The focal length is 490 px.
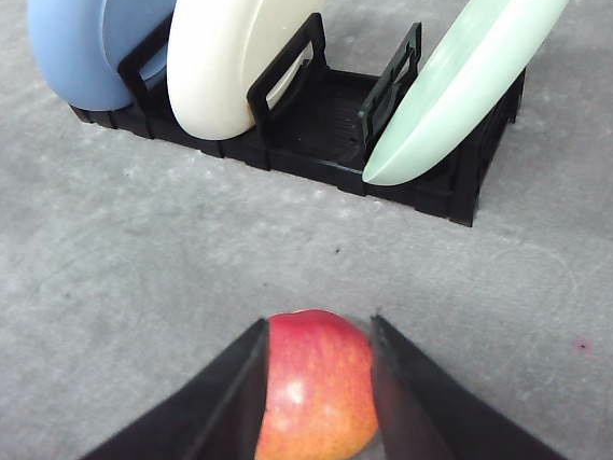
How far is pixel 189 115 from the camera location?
0.327 meters

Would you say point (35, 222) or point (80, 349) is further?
point (35, 222)

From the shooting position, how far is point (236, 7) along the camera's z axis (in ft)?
0.934

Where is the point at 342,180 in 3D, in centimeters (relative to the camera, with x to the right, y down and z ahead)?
(2.7, -3.8, 36.8)

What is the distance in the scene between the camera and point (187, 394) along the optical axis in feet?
0.287

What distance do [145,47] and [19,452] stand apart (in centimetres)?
31.3

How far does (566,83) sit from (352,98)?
17.4 cm

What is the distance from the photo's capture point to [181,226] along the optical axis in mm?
389

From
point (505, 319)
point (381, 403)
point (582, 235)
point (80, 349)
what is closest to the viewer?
point (381, 403)

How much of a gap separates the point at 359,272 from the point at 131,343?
161mm

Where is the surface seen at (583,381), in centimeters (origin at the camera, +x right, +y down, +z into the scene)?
(14.9, 8.1, 26.1)

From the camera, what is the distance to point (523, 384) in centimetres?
26.8

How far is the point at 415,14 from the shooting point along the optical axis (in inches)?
19.41

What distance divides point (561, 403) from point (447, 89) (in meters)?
0.175

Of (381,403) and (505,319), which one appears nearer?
(381,403)

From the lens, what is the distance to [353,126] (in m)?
0.407

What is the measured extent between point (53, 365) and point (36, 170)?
0.216 meters

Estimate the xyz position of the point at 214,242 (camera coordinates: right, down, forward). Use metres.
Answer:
(-0.069, 0.010, 0.372)

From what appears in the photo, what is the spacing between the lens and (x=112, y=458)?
7.0 cm

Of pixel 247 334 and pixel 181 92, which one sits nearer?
pixel 247 334

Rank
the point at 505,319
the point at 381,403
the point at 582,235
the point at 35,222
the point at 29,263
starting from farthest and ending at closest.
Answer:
the point at 35,222, the point at 29,263, the point at 582,235, the point at 505,319, the point at 381,403

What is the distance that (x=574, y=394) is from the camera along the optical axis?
0.259m

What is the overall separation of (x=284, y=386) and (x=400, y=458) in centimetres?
13.2
